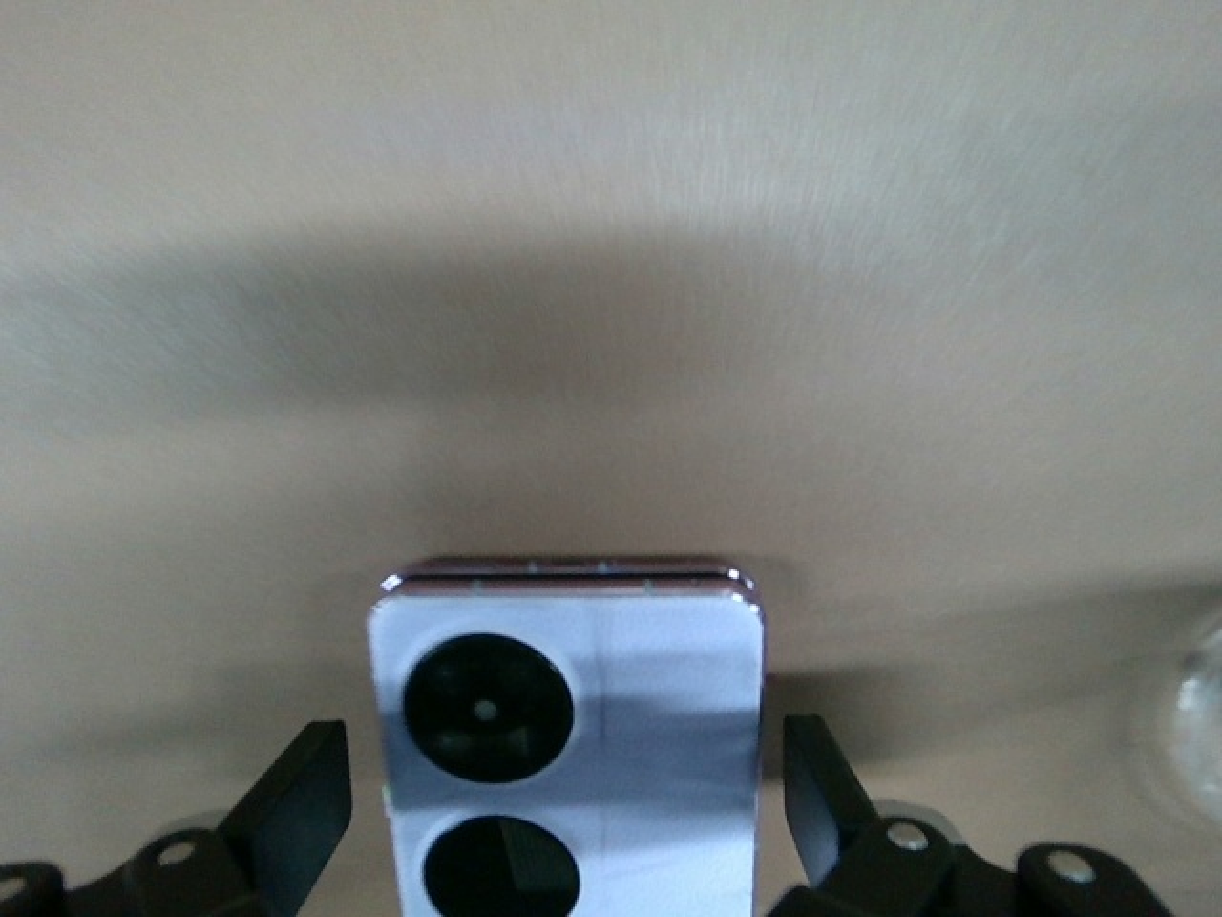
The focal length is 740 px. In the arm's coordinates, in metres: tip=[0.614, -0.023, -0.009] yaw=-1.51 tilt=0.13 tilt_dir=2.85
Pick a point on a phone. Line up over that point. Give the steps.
Phone: at (569, 698)
Where the gripper would land: (567, 730)
Offset right in the picture ≈ 0.003 m
Offset up in the picture ≈ 0.018 m
Picture right, in the arm's axes = (cos(yaw), sin(yaw)) = (cos(-1.51), sin(-1.51)) = (0.061, -0.998)
Picture up, in the arm's axes = (-sin(yaw), cos(yaw)) = (0.998, 0.061)
Move = offset right · picture right + offset up · picture up = 0.003 · (0.061, -0.998) + 0.018 · (0.998, 0.061) = (0.018, -0.002) m
Target = tip + move = (0.614, -0.023) + (0.018, -0.002) = (0.632, -0.025) m
Length of the move = √(0.018² + (-0.002)²) = 0.018 m
Lined up to begin with (within 0.02 m)? 0.018 < 0.02, so yes
